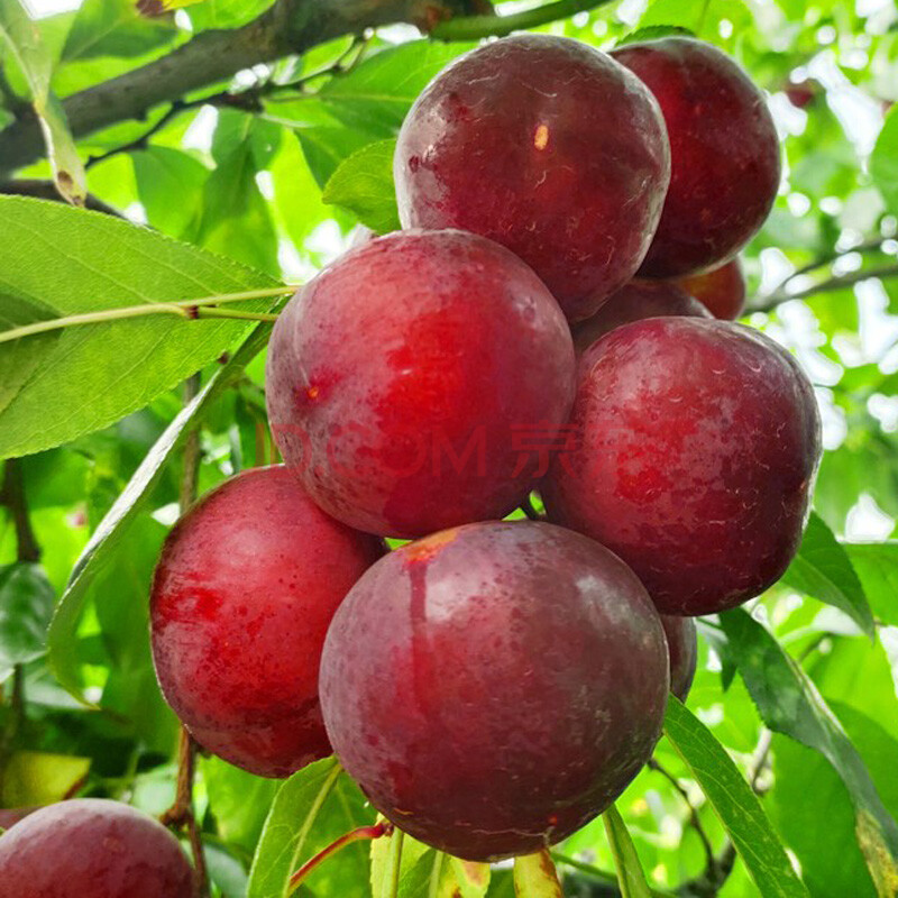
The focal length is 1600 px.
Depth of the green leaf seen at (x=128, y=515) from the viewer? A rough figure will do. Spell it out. twenty-eight centimetres
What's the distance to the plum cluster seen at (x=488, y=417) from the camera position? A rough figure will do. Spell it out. twenty-four centimetres
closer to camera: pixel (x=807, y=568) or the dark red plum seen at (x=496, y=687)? the dark red plum seen at (x=496, y=687)
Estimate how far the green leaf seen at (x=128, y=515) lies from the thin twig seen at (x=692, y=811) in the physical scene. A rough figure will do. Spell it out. nineteen centimetres
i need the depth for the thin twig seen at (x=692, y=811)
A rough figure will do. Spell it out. forty centimetres
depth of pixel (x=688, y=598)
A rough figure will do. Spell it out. twenty-six centimetres
